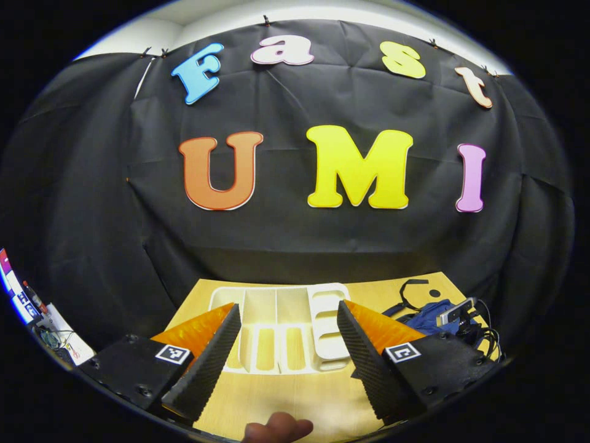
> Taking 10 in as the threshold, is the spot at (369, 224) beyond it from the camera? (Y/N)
Y
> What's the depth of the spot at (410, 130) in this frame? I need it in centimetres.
47.2 cm or so.
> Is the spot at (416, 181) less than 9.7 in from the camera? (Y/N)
N
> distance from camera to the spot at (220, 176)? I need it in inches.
It's 22.6 in away.
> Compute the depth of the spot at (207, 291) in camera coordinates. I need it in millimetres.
Approximately 630 mm.
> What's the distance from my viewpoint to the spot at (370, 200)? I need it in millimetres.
Maybe 573 mm.
